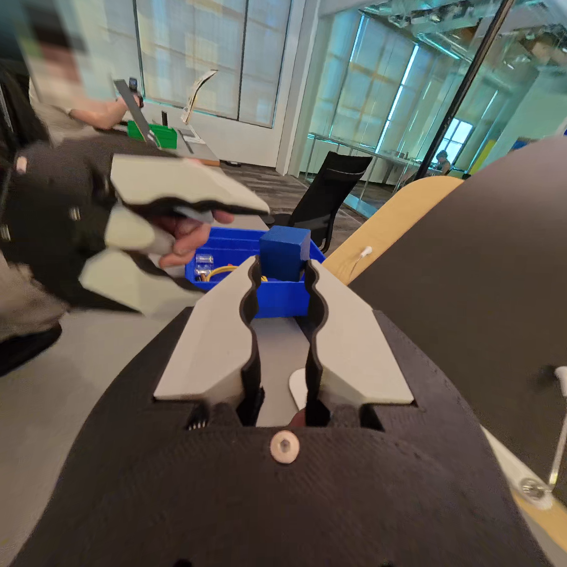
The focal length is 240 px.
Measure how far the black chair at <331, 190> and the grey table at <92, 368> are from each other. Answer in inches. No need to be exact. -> 47
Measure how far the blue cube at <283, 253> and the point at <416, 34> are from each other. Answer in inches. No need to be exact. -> 246
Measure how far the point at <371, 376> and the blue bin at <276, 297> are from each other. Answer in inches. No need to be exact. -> 15
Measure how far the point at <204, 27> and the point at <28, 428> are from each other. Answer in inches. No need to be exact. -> 207
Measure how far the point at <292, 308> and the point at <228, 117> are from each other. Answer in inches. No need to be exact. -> 199
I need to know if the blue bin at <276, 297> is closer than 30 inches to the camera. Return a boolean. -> True
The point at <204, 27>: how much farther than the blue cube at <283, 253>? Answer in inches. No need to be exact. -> 135
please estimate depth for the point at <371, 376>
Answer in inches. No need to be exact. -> 3
